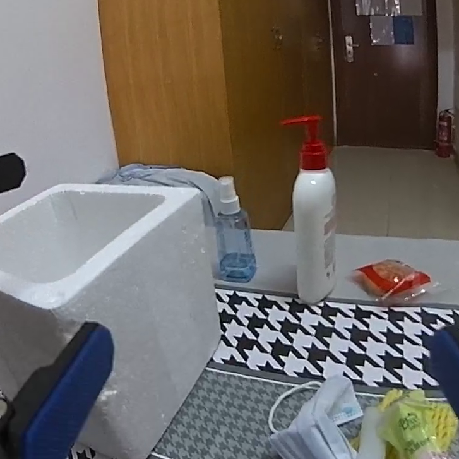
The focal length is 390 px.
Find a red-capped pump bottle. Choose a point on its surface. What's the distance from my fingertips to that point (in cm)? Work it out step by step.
Where the fingertips would meet: at (274, 321), depth ≈ 12.9 cm
Red-capped pump bottle: at (314, 197), depth ≈ 38.1 cm
Ahead = object depth − fingertip depth = 38.1 − 12.9 = 25.2 cm
Right of the fingertips ≈ 4.1 cm
Down from the fingertips ≈ -5.4 cm
Total distance = √(ahead² + right² + down²) = √(25.2² + 4.1² + (-5.4)²) = 26.1 cm
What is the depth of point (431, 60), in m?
3.32
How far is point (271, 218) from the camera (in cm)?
210.2
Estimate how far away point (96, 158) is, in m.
1.58
